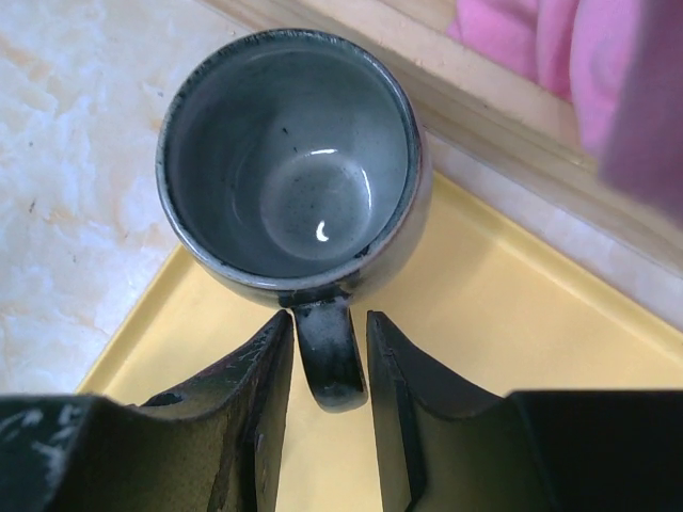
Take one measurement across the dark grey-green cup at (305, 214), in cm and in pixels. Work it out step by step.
Real size: about 7.3 cm
Edge pixels: (223, 283), (416, 121)
Apparent size = sqrt((416 - 223)^2 + (283 - 121)^2) = 252 px
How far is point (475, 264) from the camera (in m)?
0.202
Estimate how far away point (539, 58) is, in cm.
16.2
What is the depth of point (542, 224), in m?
0.201
